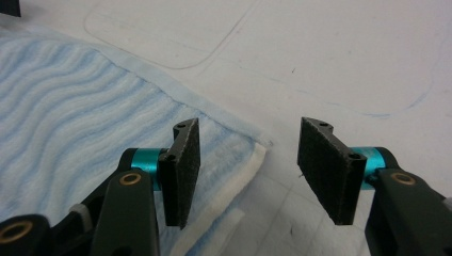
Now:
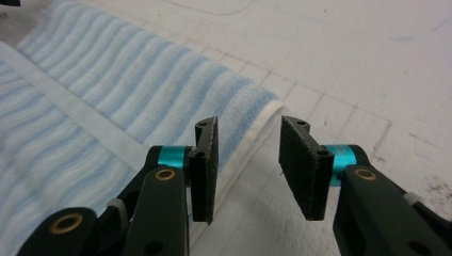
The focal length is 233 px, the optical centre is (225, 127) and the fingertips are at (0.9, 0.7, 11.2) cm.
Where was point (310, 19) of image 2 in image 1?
[277, 82]
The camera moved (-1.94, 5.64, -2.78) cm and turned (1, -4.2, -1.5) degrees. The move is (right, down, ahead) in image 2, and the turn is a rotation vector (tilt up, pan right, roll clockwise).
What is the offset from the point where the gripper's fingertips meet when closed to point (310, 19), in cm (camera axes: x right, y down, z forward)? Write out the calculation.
Match in image 1: (277, 82)
Lens distortion: small
With the camera's turn undone = (277, 82) rotated by (-1, 4.2, 1.5) degrees = (296, 87)
Parallax in y = 87 - 19 = 68 px
Pixels from centre = 87 - 127 = -40 px
Depth = (focal length × move down - pixels from centre × move ahead) / parallax = (233 × 5.64 - (-40) × (-2.78)) / 68 = (1314.12 - 111.2) / 68 = 1202.92 / 68 = 17.7 cm
Right of the camera = (x - centre x) × depth / focal length = (310 - 225) × 17.7 / 233 = 6.5 cm
Down from the camera = (y - centre y) × depth / focal length = (19 - 127) × 17.7 / 233 = -8.2 cm
From the fingertips = (right, down, depth) - fingertips = (6.5, -8.2, 17.7) - (0.9, 0.7, 11.2) = (5.6, -8.9, 6.5) cm
Is that point where the fingertips would close? no
